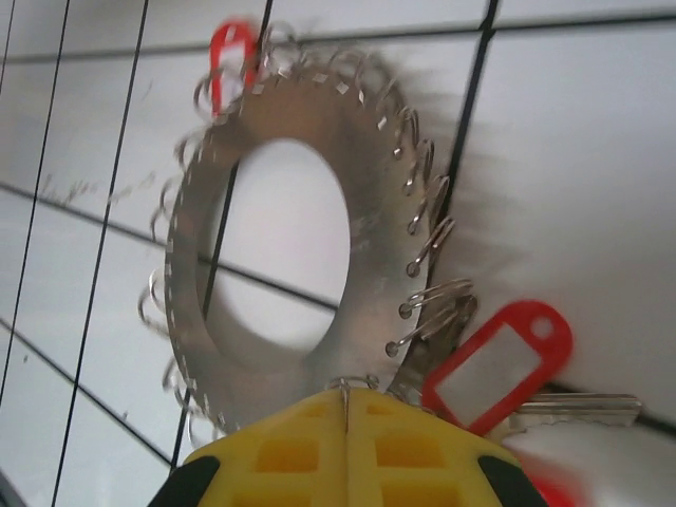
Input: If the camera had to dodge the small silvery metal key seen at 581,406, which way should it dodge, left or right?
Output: left
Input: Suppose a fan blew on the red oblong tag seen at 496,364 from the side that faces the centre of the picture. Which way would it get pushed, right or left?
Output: right
